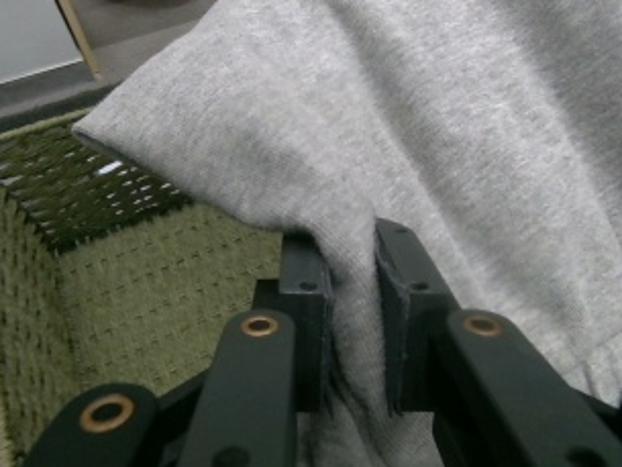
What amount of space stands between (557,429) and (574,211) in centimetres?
11.1

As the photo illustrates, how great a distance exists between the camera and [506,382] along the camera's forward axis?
0.06 m

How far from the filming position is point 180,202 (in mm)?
381

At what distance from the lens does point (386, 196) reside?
0.11 metres

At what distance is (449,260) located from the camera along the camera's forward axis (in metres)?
0.12

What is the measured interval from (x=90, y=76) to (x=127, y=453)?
156.9 centimetres

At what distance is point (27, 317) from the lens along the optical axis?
24.8 cm

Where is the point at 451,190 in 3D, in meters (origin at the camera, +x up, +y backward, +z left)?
(0.012, -0.127, -0.040)

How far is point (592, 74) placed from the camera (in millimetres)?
156

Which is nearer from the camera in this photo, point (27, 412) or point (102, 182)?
point (27, 412)

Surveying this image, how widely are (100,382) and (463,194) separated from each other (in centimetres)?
27.6

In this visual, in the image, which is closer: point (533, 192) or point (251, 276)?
point (533, 192)

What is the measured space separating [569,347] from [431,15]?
0.346 ft

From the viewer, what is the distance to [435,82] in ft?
0.41

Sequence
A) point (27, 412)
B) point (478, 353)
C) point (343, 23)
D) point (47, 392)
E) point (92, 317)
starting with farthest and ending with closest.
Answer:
point (92, 317) > point (47, 392) > point (27, 412) > point (343, 23) > point (478, 353)

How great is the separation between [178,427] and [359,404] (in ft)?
0.12

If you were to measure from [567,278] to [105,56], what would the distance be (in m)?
1.63

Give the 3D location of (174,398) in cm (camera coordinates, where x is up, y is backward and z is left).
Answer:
(-2.5, -6.6, 2.1)

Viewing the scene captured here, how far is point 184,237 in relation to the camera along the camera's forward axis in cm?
36.3

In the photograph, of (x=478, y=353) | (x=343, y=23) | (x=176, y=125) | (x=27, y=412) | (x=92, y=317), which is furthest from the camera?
(x=92, y=317)

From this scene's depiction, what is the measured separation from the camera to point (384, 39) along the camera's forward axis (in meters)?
0.12

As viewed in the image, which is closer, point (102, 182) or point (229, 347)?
point (229, 347)

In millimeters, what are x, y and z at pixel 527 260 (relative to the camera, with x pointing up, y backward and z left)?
(-8, -130, -63)
